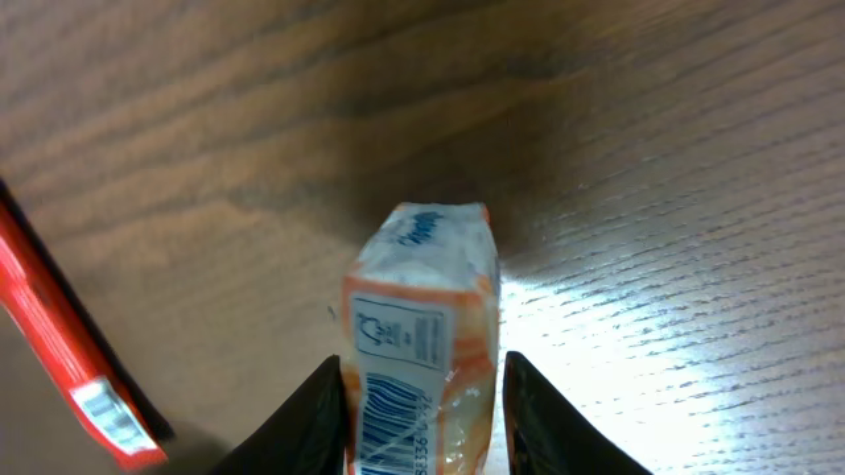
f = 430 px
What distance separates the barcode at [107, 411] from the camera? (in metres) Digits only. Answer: 0.160
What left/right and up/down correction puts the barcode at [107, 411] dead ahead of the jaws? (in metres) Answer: left: 0.117, then down: 0.055
